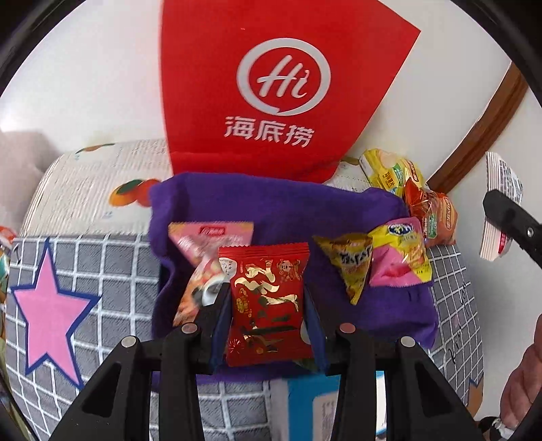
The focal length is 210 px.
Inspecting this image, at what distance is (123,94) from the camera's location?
201 mm

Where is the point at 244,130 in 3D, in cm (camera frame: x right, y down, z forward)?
(-2.5, -11.1, 20.0)

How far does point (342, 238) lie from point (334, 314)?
13.8cm

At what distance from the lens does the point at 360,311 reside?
22.1 centimetres

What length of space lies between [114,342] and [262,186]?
0.782 ft

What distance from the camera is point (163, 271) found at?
166 mm

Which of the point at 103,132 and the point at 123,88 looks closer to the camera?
the point at 123,88

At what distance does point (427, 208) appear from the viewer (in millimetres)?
272

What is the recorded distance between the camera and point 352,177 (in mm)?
348

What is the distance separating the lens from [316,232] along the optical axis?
25.7cm

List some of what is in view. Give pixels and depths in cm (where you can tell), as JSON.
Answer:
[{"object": "pink star", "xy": [50, 311]}, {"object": "pink-yellow packet", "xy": [402, 257], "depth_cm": 21.5}, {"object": "pink packet", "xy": [206, 244], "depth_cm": 17.1}, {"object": "yellow triangular packet", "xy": [349, 265], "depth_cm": 20.9}, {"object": "purple cloth bin", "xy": [271, 207], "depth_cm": 24.9}]

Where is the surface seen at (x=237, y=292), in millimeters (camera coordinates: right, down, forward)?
(-17, 31, 111)

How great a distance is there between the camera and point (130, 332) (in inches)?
6.14

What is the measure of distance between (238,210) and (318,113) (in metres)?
0.140

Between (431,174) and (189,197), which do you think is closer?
(189,197)

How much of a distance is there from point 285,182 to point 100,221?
9.42 inches

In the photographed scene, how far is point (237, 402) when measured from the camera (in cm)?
15.0

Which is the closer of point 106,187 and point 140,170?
point 106,187
